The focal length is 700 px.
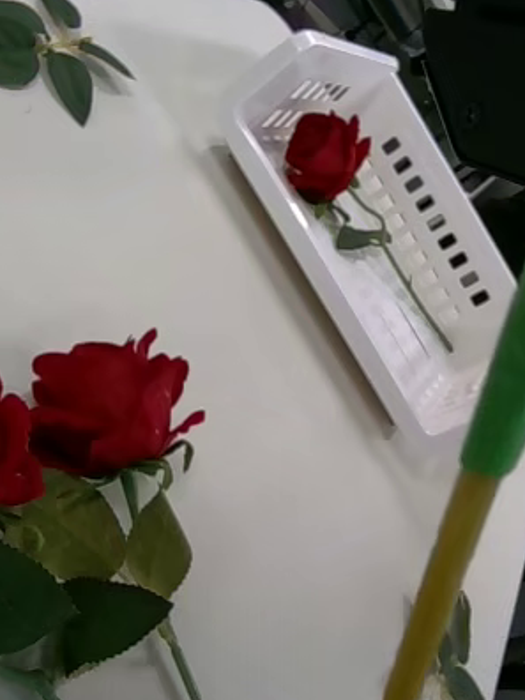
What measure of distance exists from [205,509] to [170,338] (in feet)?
0.378

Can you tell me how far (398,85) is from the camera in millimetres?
764

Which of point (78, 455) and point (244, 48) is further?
point (244, 48)

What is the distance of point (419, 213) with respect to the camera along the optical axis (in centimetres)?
79.4

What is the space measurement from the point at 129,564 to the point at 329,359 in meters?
0.313

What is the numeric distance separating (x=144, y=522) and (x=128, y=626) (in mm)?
65

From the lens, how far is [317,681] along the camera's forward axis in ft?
1.325

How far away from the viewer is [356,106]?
0.772 m

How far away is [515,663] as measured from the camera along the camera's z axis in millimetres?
1093

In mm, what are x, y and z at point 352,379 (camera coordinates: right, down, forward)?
(80, 26, 613)

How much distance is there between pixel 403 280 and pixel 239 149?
27.8 cm

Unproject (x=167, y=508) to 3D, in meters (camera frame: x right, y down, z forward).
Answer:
(-0.044, 0.074, 0.323)

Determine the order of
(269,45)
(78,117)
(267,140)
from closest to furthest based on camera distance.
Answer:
(78,117) < (267,140) < (269,45)

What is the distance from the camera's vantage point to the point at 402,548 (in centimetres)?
54.7

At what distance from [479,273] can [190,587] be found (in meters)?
0.548

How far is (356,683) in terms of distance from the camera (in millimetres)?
429

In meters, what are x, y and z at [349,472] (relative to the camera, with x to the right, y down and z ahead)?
(0.068, 0.097, 0.539)

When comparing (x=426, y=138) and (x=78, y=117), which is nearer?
(x=78, y=117)

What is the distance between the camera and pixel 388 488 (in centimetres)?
57.3

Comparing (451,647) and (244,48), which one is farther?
(244,48)

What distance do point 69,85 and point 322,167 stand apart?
0.244m

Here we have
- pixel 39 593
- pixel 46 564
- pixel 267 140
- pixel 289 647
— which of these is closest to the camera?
pixel 39 593

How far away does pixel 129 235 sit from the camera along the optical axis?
0.470 metres
